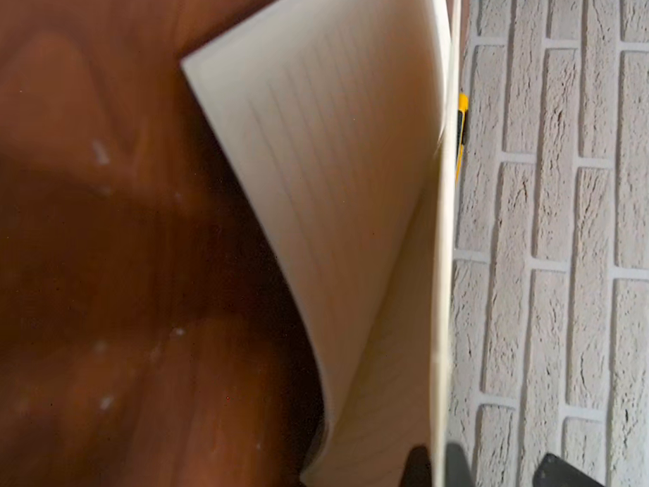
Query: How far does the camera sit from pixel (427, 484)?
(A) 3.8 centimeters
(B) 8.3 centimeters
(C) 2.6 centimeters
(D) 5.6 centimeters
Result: B
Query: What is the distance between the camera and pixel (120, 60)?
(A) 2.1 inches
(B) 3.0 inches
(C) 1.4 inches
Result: B
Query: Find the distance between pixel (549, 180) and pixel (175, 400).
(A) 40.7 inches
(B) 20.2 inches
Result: B
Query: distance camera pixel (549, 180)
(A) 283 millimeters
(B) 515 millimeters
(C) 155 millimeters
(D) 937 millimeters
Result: B
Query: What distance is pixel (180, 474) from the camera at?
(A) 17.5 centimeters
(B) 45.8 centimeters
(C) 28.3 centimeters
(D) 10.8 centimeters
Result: D
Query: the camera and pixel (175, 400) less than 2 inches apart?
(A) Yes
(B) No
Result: B
